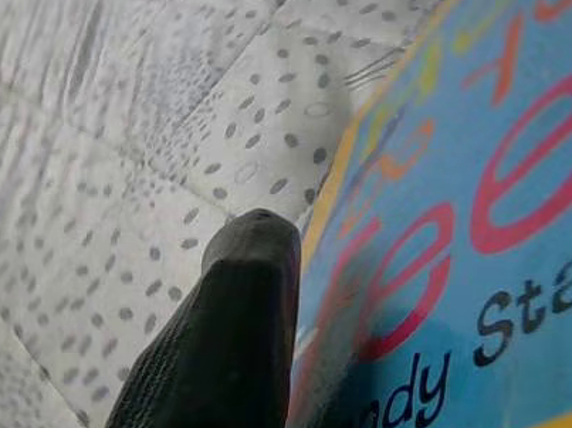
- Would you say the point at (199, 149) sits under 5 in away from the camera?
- No
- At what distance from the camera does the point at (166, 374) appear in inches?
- 2.5 in
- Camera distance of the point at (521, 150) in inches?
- 3.4 in
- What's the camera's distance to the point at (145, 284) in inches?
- 10.1 in
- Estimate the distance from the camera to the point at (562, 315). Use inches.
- 2.3 in
